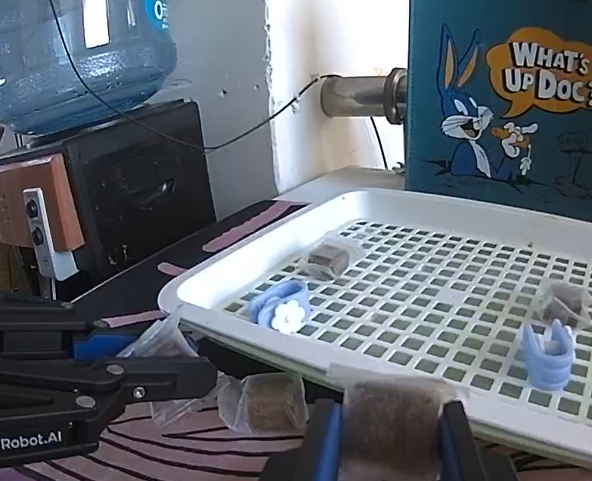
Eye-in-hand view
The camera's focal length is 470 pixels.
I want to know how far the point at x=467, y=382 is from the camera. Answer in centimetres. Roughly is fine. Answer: 22 cm.
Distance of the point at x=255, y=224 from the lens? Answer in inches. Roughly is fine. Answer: 20 in.
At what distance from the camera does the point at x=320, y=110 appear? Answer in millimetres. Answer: 674 mm.
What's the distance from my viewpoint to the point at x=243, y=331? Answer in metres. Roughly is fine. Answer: 0.24 m.
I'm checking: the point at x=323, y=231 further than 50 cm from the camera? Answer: No.
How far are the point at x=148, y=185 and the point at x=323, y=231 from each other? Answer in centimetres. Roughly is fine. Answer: 25 cm.
